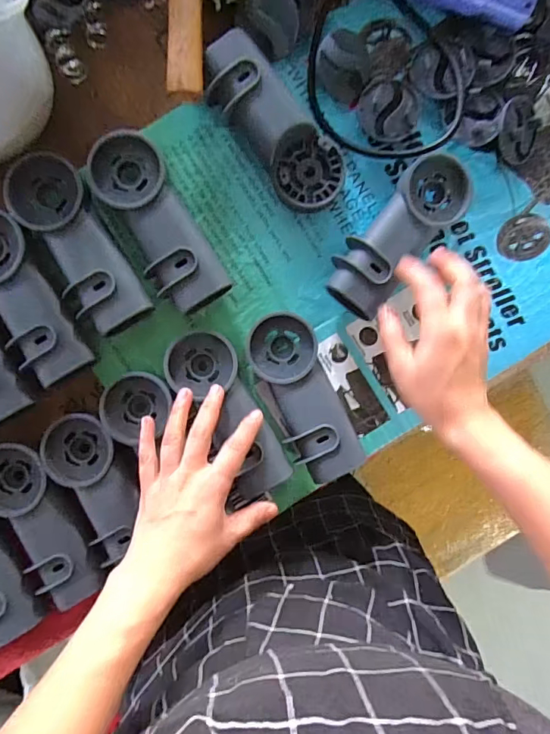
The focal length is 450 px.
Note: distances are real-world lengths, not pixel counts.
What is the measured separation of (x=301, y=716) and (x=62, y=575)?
30.3 cm

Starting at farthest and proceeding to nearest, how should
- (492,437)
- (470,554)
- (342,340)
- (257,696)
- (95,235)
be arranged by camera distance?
(470,554)
(342,340)
(95,235)
(492,437)
(257,696)

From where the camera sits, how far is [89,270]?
0.393 metres

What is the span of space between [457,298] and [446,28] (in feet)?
0.917

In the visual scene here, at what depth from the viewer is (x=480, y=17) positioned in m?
0.415

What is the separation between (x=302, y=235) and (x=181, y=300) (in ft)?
0.442

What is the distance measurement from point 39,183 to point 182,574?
1.155 ft

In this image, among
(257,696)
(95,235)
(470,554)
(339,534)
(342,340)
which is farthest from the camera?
(470,554)

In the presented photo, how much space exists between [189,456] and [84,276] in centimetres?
18.0

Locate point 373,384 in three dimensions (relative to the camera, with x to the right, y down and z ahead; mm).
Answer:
(99, 18, 450)

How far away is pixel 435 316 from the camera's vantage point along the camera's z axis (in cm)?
33.9

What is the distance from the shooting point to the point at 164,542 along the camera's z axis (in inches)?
13.36

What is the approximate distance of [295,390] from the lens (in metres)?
0.418

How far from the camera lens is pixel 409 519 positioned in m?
0.741

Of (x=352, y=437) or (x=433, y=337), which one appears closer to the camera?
(x=433, y=337)

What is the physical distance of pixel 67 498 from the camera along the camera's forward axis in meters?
0.417

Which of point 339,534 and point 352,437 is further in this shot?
point 339,534

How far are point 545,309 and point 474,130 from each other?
18.8cm

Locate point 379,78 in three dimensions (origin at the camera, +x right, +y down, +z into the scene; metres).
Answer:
(0.100, -0.276, 0.426)

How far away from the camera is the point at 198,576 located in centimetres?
33.8

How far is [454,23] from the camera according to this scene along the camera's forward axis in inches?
16.63

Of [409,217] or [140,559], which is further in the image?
[409,217]

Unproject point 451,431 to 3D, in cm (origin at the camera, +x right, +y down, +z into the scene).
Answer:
(13.3, 4.9, 33.6)
